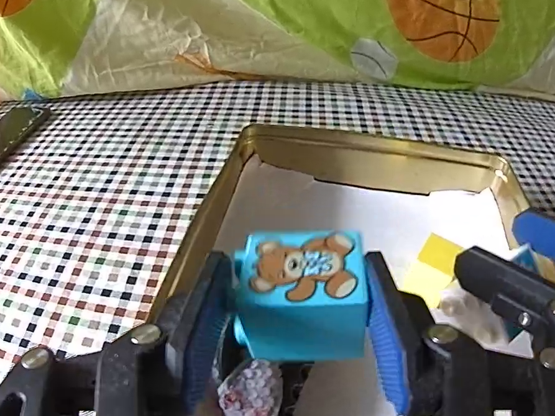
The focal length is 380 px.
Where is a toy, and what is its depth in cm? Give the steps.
Pixel: (299, 295)
Edges: (232, 298), (368, 294)
Size in pixels = √((368 - 232)² + (298 - 294)²) = 136 px
Real size ≈ 3.8 cm
Depth = focal length · real size / size in pixels = 380 · 3.8 / 136 = 10.6 cm
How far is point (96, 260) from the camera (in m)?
0.224
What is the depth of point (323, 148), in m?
0.274
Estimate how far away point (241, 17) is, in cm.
39.0
